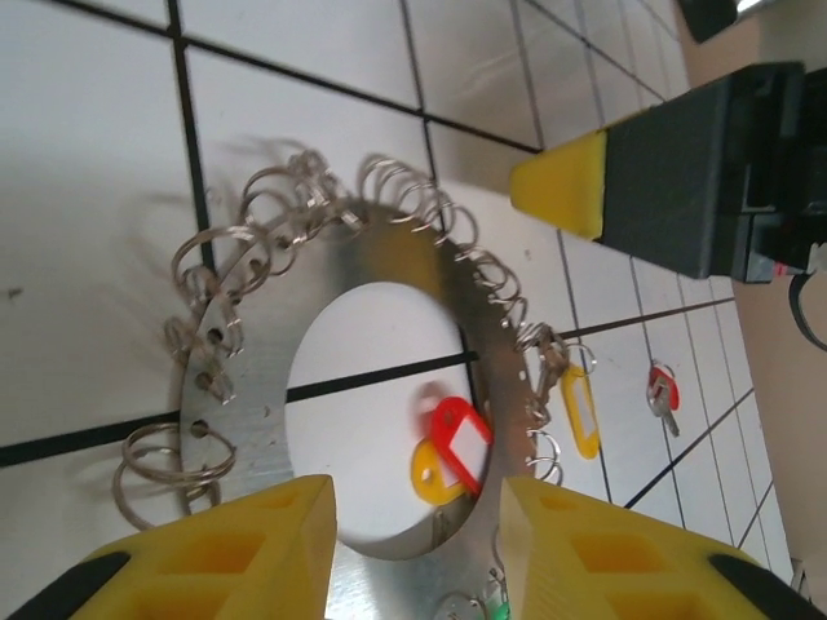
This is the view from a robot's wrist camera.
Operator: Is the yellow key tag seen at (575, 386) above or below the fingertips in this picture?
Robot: above
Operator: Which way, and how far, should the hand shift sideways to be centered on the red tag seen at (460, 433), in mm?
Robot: 16 mm right
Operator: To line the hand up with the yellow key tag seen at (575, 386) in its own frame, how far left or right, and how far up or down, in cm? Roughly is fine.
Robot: 8 cm right; 8 cm down
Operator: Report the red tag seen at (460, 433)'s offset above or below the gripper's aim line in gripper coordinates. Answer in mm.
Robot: 46 mm down
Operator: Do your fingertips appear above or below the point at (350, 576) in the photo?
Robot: above
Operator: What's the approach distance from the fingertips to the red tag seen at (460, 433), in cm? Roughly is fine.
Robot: ~7 cm
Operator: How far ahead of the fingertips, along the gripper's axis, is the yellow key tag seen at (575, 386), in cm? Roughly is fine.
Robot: ~15 cm
